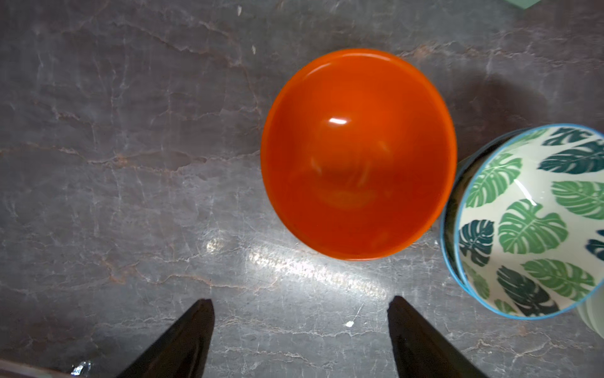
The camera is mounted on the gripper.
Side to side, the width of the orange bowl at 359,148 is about 11.0 cm.
